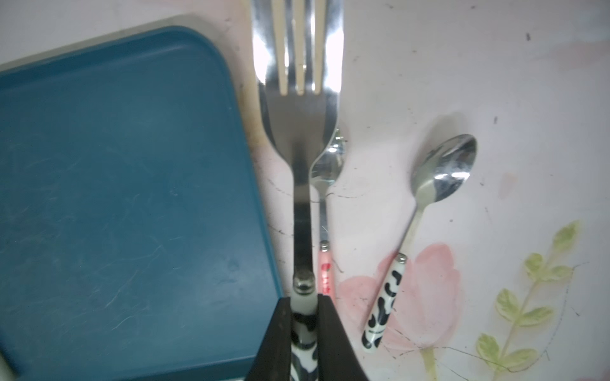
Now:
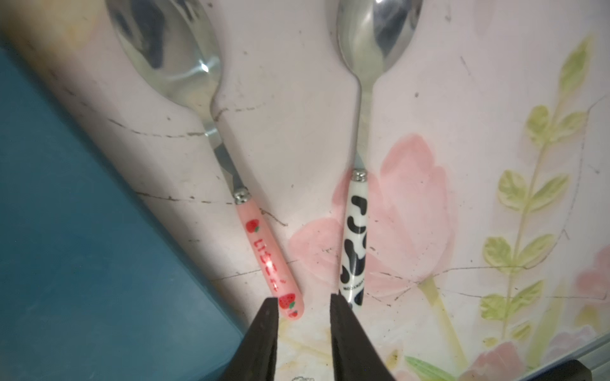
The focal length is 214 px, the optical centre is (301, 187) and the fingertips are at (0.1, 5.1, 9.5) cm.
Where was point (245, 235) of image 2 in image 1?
[317, 270]
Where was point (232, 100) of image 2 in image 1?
[338, 189]
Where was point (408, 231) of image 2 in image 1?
[423, 306]
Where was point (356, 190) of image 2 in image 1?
[397, 267]
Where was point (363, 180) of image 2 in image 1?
[403, 262]
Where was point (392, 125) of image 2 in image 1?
[431, 234]
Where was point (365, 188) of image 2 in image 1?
[403, 268]
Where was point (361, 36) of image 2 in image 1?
[427, 182]
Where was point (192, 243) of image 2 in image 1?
[280, 262]
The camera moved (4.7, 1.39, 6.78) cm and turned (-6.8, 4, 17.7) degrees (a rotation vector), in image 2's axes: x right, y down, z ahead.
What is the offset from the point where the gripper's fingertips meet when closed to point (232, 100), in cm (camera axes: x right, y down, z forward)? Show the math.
In image 1: (338, 189)
Lens distortion: small
Without the rotation = (338, 189) rotated by (6.8, -4, -17.7) degrees = (318, 155)
Shift in x = 318 - 232 = 86 px
Pixels from centre = 318 - 301 = 17 px
Depth = (focal length · move right - pixels from centre · move ahead) / shift = (214 · 4.7 - 17 · 6.78) / 86 = (1005.8 - 115.26) / 86 = 890.54 / 86 = 10.4 cm
Right of the camera ≈ -3.4 cm
Down from the camera ≈ -4.0 cm
Offset = (right, down, depth) - fingertips = (-3.4, -4.0, 10.4) - (0.1, 5.1, 9.5) = (-3.5, -9.1, 0.9) cm
If I closed now, would that point be between the fingertips? no
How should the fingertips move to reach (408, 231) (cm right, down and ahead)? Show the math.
In image 1: (423, 306)
Lens distortion: small, but non-square pixels can throw off triangulation
Depth ≈ 13.7 cm
Right of the camera ≈ 6.8 cm
Down from the camera ≈ 2.6 cm
Offset = (right, down, depth) - fingertips = (6.8, 2.6, 13.7) - (0.1, 5.1, 9.5) = (6.7, -2.5, 4.2) cm
If I closed now, would that point be between the fingertips? no
